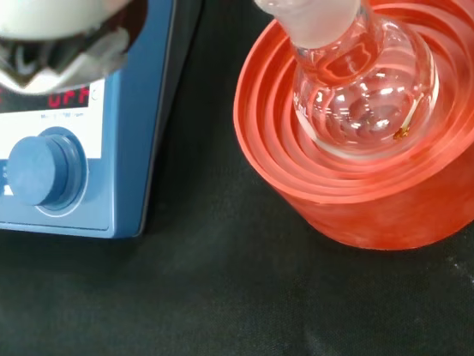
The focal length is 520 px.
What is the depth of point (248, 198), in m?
0.232
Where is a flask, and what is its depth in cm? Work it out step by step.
Pixel: (366, 76)
Edge pixels: (293, 89), (424, 41)
Span in pixels = √((424 - 293)² + (89 - 41)²) = 140 px
Actual span ≈ 4.5 cm
Distance from the camera = focal length · actual span / span in pixels = 520 · 4.5 / 140 = 16.7 cm
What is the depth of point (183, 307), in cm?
22.4
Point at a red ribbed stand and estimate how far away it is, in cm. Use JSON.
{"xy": [408, 201], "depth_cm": 15.9}
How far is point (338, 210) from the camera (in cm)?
16.5
